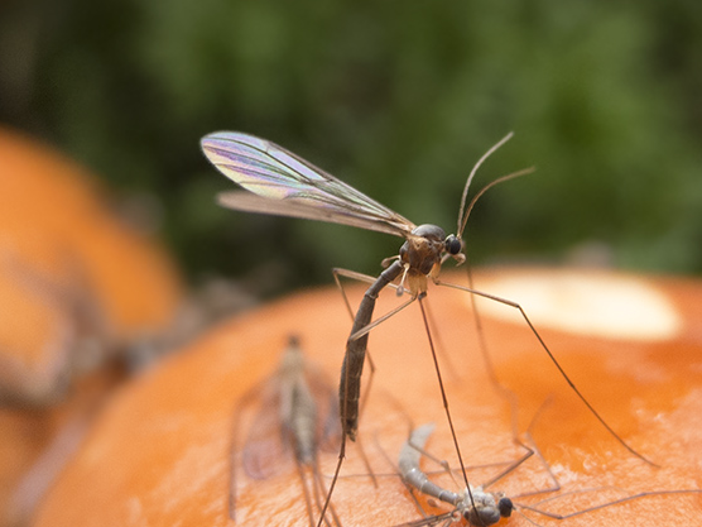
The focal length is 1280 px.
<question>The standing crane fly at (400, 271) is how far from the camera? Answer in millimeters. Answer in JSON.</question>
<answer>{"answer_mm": 35}</answer>
